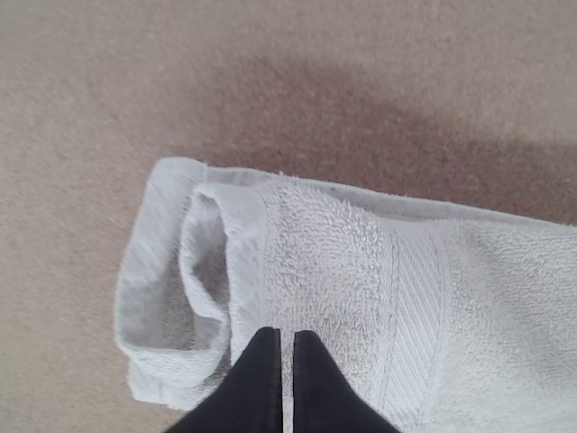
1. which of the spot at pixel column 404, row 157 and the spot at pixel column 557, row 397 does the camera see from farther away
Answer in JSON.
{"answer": "spot at pixel column 404, row 157"}
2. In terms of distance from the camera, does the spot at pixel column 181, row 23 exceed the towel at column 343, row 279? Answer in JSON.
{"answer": true}
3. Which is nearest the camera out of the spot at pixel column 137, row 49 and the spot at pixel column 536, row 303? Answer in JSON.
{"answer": "spot at pixel column 536, row 303"}
